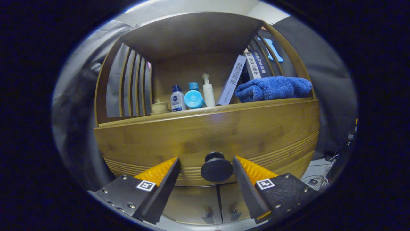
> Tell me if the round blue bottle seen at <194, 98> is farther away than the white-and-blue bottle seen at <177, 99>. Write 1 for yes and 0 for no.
0
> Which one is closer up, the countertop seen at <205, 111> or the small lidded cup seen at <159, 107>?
countertop
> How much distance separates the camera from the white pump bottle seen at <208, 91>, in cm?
45
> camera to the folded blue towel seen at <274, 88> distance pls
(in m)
0.16
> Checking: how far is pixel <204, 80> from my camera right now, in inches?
18
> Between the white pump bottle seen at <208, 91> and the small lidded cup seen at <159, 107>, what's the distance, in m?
0.22
